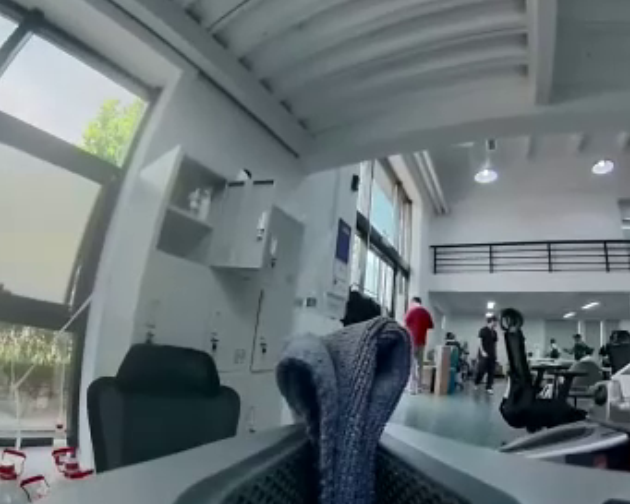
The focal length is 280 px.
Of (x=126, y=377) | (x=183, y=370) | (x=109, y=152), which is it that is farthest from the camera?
(x=109, y=152)

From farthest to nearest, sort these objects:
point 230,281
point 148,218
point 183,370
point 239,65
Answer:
point 239,65
point 230,281
point 148,218
point 183,370

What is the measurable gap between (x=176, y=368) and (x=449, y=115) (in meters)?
2.281

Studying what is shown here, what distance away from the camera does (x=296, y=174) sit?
2.651 meters

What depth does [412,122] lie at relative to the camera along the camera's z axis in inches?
80.50

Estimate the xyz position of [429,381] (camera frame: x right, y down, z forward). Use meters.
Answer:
(2.307, 2.599, 5.003)

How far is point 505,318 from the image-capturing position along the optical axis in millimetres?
1866

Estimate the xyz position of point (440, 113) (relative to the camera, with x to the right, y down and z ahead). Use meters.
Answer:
(0.922, -1.071, 1.923)

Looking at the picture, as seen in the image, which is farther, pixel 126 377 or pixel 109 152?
pixel 109 152

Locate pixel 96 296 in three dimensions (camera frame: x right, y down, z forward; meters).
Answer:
(-1.145, 0.202, 1.277)

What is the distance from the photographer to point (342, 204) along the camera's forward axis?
3408 mm

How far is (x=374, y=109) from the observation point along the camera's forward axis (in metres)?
2.241

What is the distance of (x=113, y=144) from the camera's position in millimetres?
1582

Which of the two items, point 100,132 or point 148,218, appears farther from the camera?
point 100,132

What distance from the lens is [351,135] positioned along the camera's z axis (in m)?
2.378

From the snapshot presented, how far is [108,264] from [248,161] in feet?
4.164

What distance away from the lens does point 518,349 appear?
64.33 inches

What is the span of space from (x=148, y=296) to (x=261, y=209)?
59.4 cm

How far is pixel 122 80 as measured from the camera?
1591 millimetres

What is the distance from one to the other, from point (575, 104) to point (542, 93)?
0.893ft

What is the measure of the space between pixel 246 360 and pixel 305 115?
2.098 m

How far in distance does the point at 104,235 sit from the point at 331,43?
187.7cm

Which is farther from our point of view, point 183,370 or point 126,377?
point 183,370
